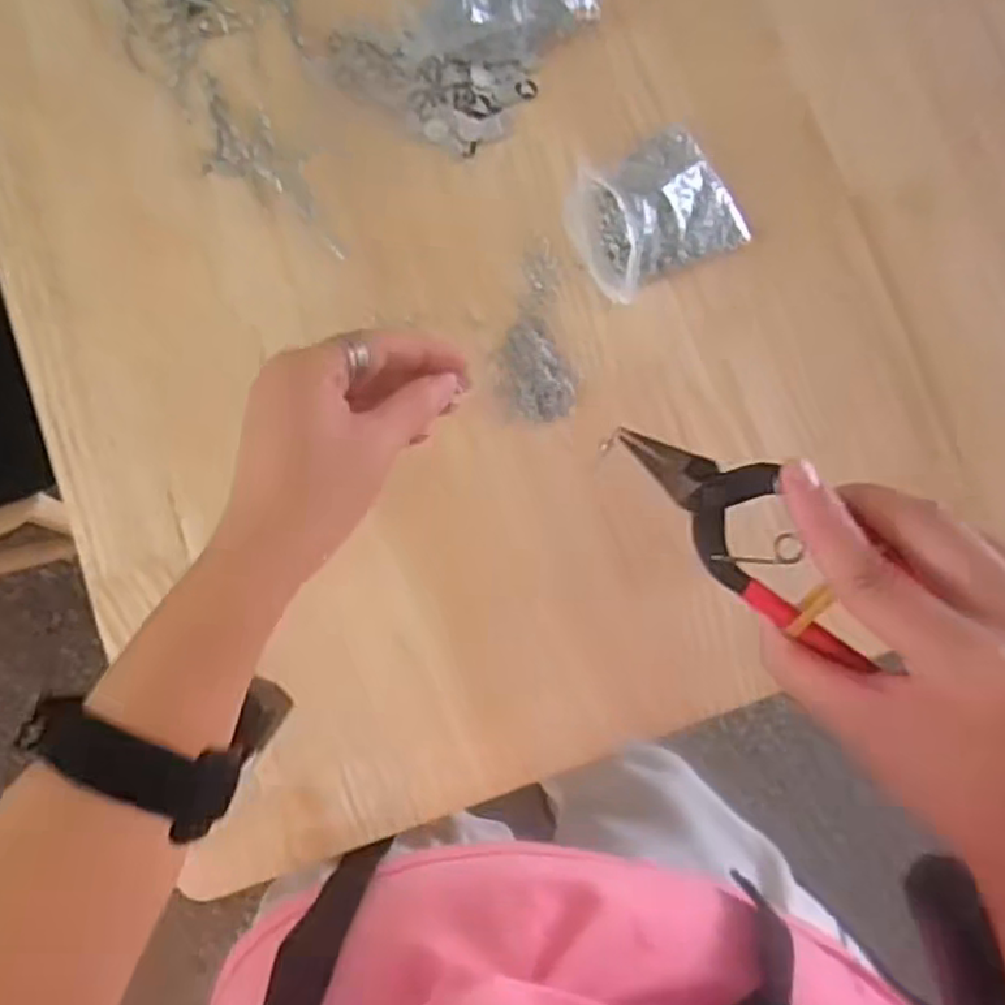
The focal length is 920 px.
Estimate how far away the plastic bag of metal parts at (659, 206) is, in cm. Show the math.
Endpoints: (576, 250), (721, 179)
Actual size ≈ 10.0 cm
Size in pixels = sqrt((721 - 576)^2 + (250 - 179)^2) = 161 px
Depth = focal length * actual size / size in pixels = 920 * 10.0 / 161 = 57.1 cm
